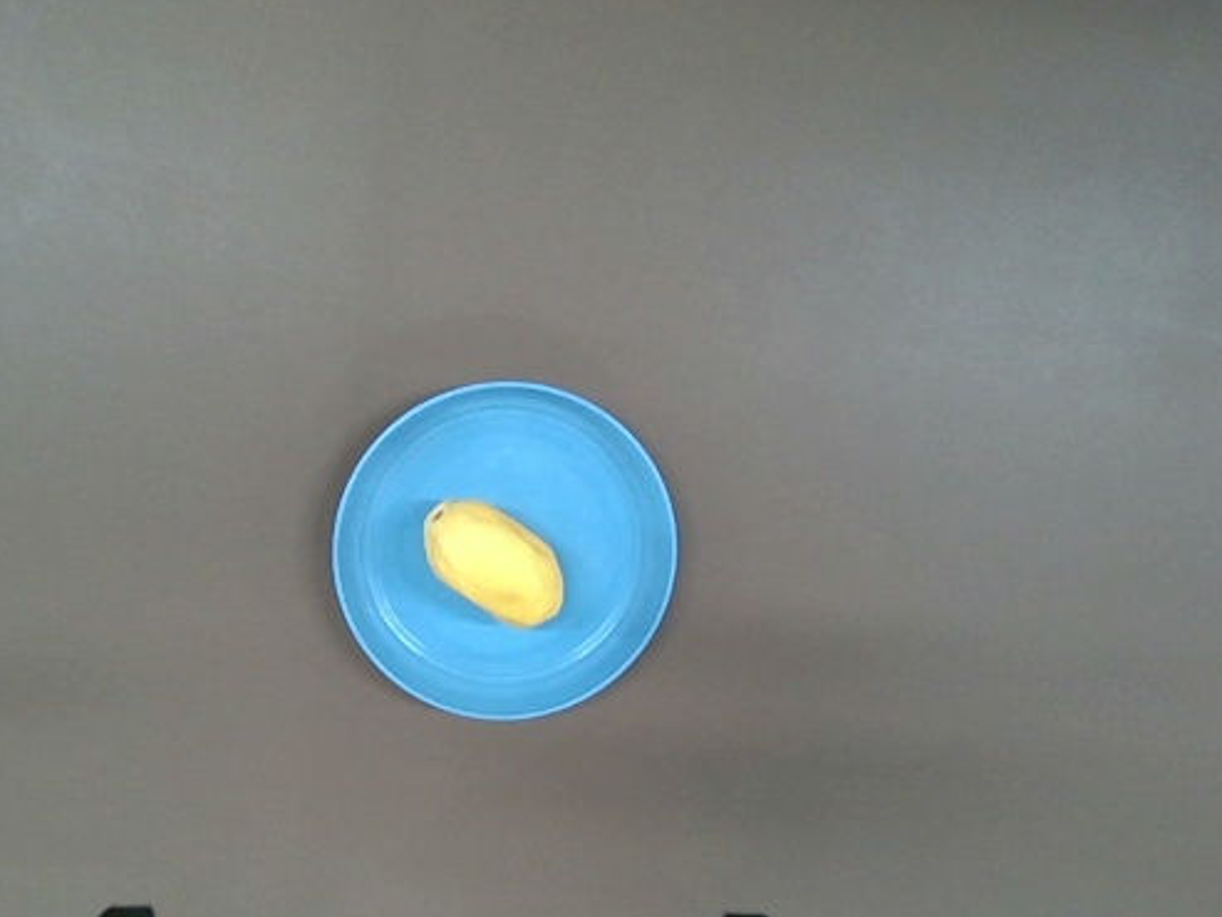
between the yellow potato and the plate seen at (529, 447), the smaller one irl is the yellow potato.
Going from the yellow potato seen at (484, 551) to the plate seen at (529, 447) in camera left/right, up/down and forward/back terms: 2.5 cm to the right, 6.2 cm up and 4.1 cm forward.
